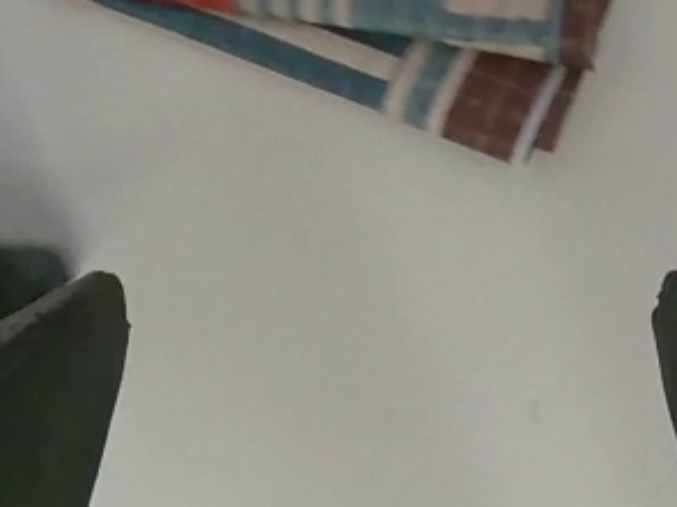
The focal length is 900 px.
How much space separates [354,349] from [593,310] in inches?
3.07

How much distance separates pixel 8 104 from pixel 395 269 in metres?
0.155

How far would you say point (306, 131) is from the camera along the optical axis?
0.301 metres

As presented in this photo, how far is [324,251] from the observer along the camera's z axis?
30.0 cm

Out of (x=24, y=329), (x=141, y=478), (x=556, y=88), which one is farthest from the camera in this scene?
(x=141, y=478)

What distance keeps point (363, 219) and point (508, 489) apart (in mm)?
98

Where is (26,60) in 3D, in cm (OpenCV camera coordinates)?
(-11.3, -7.0, 32.8)

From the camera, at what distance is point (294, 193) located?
302 millimetres

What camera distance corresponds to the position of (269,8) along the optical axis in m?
0.289

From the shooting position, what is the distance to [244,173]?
30.7 cm

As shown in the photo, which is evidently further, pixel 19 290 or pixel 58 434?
pixel 19 290

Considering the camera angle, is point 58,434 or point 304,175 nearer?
point 58,434

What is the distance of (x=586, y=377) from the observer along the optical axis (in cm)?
27.9

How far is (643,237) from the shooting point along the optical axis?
27.3 centimetres

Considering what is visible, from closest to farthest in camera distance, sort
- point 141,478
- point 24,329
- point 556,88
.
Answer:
point 24,329
point 556,88
point 141,478

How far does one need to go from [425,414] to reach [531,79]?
0.112 metres

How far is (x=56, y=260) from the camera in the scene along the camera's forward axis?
12.58 inches

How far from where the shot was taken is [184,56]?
1.024 ft

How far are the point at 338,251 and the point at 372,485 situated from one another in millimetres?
77

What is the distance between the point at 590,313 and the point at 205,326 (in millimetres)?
128

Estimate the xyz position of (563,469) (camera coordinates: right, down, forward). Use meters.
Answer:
(0.071, 0.067, 0.281)

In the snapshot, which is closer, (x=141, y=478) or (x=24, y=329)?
(x=24, y=329)

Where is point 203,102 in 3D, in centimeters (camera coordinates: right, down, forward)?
(-4.6, -5.3, 31.1)
